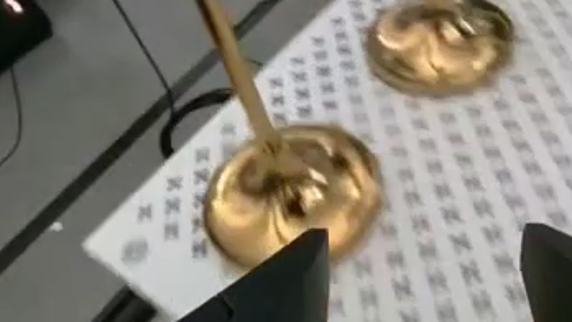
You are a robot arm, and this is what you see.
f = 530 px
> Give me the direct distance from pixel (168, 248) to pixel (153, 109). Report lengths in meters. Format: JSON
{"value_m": 1.694}
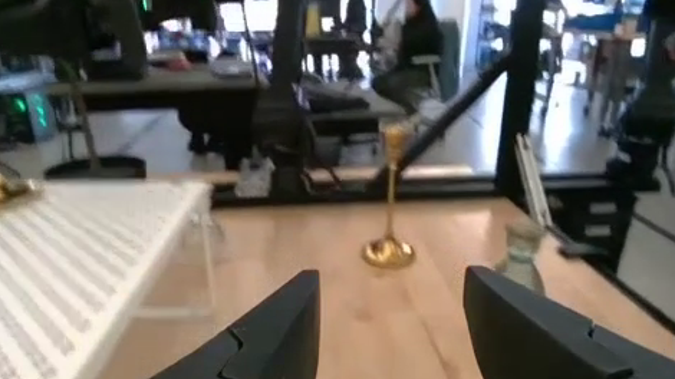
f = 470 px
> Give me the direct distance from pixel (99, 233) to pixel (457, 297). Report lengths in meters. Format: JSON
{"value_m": 0.349}
